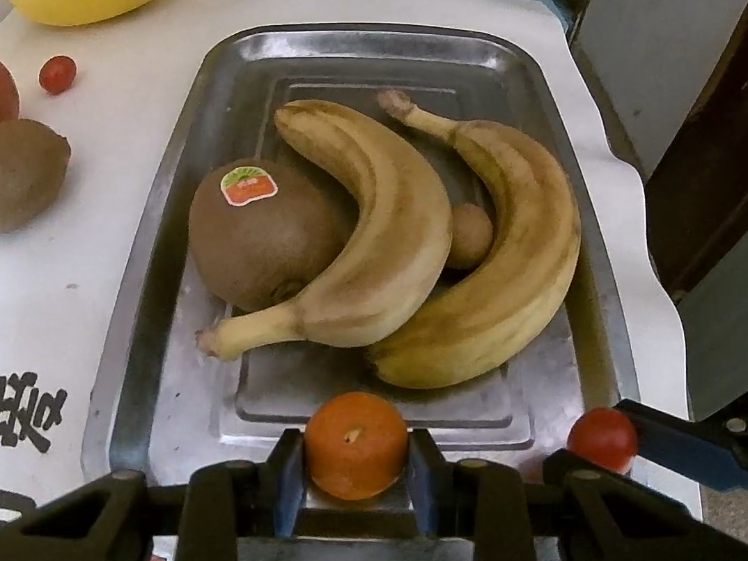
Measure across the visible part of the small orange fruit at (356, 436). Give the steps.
Real span ≈ 3.1 cm
Edge pixels: (356, 392), (356, 501)
Span in pixels = 501 - 392 = 109 px
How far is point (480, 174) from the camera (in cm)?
23.3
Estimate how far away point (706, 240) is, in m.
0.743
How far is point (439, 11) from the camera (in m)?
0.355
